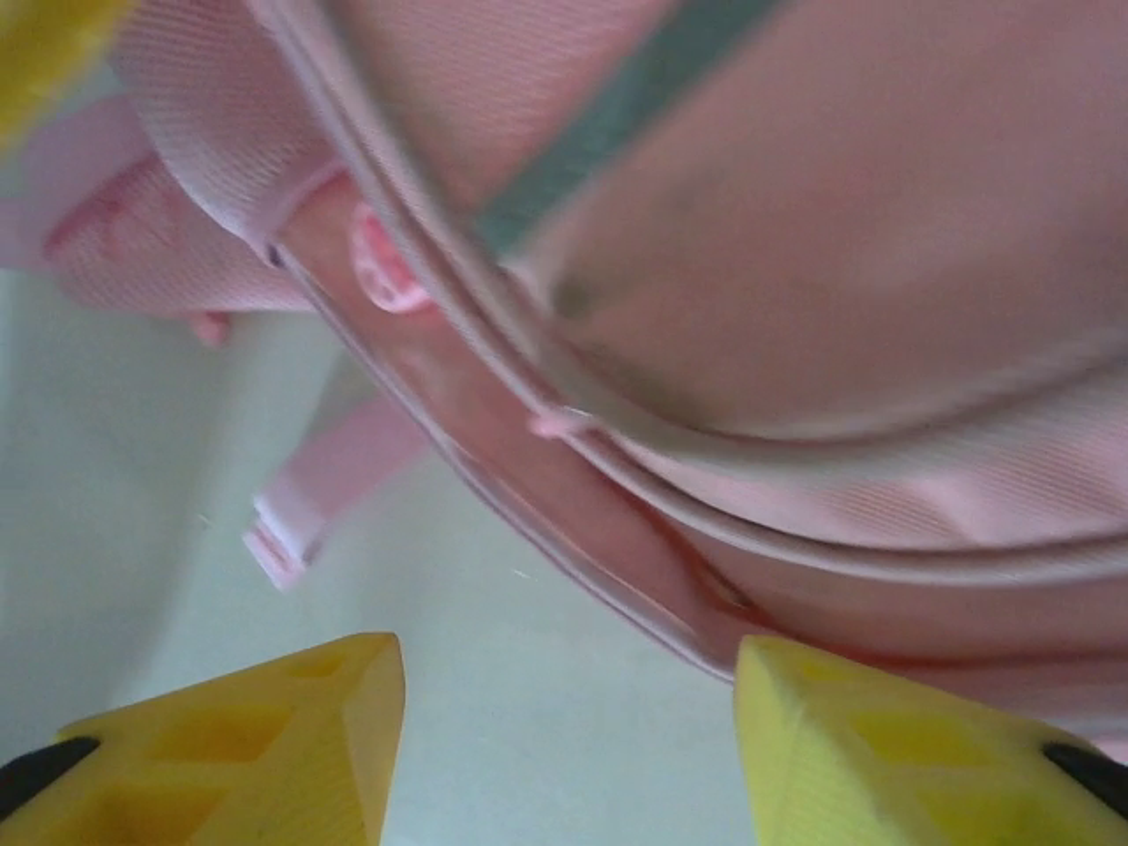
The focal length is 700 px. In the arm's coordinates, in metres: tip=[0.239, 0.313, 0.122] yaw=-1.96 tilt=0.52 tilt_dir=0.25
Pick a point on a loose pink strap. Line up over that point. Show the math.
Loose pink strap: at (335, 485)
Where the gripper would land: (693, 523)
Error right in the image ~ -0.120 m
Error up in the image ~ 0.005 m
Image right, in the arm's axes = (cos(yaw), sin(yaw)) = (cos(-1.96), sin(-1.96)) = (-0.379, -0.925)
Image up, in the arm's axes = (-sin(yaw), cos(yaw)) = (0.925, -0.379)
Move = error right * image right + error up * image up = -0.120 * (-0.379, -0.925) + 0.005 * (0.925, -0.379) = (0.050, 0.109) m
Target = tip + move = (0.239, 0.313) + (0.050, 0.109) = (0.289, 0.422) m
Length of the move = sqrt(0.050**2 + 0.109**2) = 0.120 m
Already lined up (within 0.02 m)? 0.120 >= 0.02, so no
